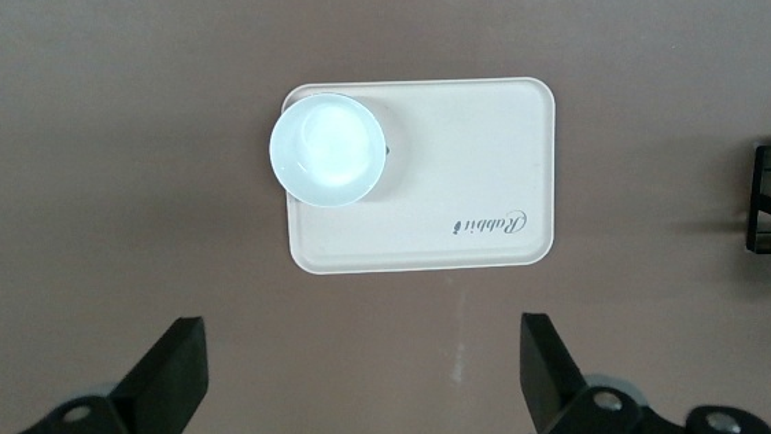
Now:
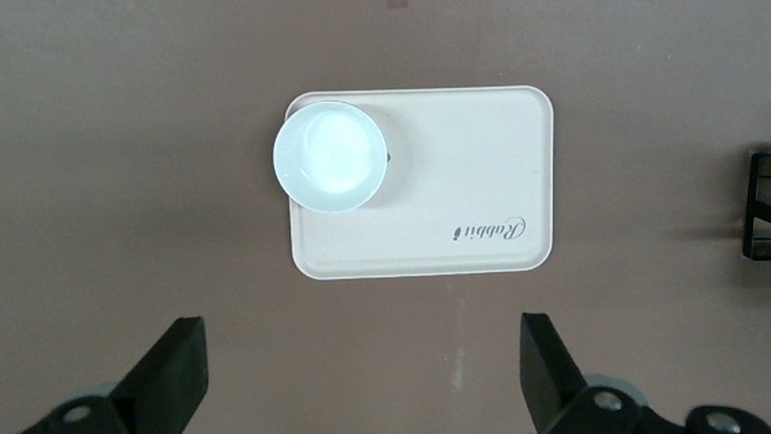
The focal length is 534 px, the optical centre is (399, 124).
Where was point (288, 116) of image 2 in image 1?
[285, 108]
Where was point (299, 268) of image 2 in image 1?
[297, 263]
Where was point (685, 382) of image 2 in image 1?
[687, 376]
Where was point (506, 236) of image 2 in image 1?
[507, 230]
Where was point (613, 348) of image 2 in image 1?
[615, 342]
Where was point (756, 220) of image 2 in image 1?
[760, 213]
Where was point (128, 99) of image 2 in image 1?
[121, 92]
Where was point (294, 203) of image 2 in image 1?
[291, 198]
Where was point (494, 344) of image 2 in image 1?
[494, 338]
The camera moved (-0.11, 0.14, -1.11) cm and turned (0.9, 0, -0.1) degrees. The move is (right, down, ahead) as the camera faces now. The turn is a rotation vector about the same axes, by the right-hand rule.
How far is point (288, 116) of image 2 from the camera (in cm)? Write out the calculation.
In image 1: (285, 108)
Lens distortion: small
Without the rotation = (285, 108) rotated by (-0.9, 0, 0.1) degrees = (285, 116)
Shift in x = 285 − 288 = -3 px, too small to triangulate
Depth ≈ 60.4 cm
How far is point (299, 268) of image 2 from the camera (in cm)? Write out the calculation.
In image 1: (297, 263)
Lens distortion: small
Without the rotation = (297, 263) rotated by (-0.9, 0, 0.1) degrees = (296, 272)
Shift in y = 272 − 268 = 4 px, too small to triangulate
Depth ≈ 62.6 cm
